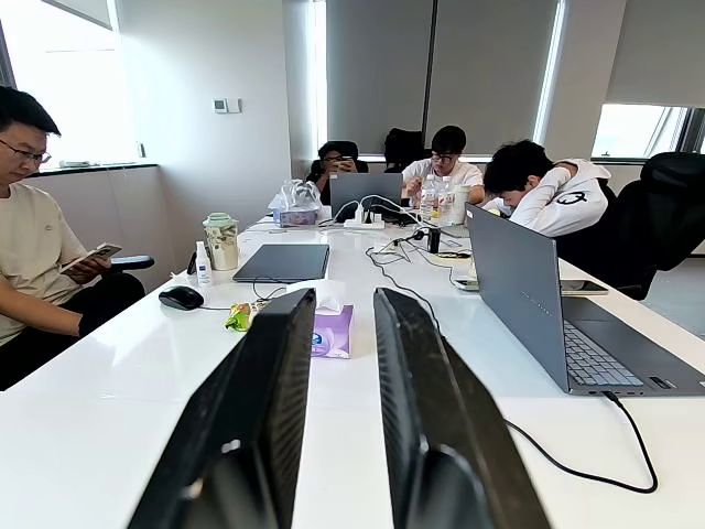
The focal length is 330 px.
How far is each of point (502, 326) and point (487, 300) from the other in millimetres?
92

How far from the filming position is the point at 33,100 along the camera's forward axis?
0.898 meters

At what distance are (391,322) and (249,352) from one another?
0.103 ft

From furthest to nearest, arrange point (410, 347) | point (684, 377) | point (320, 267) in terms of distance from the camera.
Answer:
point (320, 267)
point (684, 377)
point (410, 347)

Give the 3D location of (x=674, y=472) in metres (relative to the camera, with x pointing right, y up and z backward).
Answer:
(0.362, -0.215, -0.370)

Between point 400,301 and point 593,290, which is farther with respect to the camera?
point 593,290

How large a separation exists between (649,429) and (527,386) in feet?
0.483

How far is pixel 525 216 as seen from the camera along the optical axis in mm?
1232

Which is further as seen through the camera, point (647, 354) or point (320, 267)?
point (320, 267)

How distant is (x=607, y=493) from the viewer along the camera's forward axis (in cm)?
35.1

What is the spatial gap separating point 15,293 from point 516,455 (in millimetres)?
1356

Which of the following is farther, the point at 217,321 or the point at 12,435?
the point at 217,321

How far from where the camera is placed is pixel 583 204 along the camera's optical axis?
3.803 feet

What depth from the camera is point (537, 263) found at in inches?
19.00

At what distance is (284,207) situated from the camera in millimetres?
1593

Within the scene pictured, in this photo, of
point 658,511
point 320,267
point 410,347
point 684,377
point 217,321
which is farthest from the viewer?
point 320,267

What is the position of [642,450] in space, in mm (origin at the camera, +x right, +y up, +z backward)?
(347, -202, -398)

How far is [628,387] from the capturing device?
1.630 feet

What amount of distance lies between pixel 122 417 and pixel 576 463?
58.2 centimetres

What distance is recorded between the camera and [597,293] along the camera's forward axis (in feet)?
2.729

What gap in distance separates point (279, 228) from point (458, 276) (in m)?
0.912

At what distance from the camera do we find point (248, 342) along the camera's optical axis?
68mm

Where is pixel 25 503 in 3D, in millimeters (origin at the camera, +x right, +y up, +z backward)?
(-346, -232, -339)
